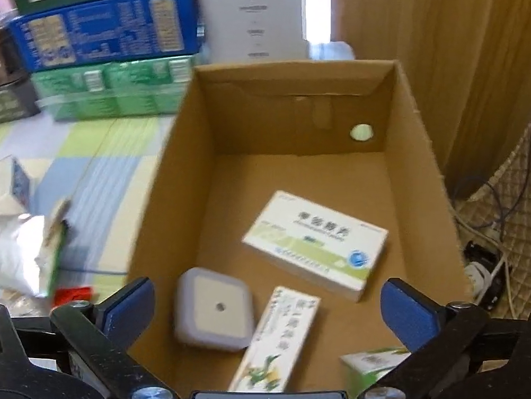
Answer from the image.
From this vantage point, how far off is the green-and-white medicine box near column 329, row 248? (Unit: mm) Close to 362 mm.
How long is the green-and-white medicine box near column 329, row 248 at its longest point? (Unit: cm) Roughly 12.1 cm.
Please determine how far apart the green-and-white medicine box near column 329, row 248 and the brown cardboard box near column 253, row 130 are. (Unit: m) I'd say 0.168 m.
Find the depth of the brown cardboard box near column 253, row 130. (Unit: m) It's about 0.453 m away.
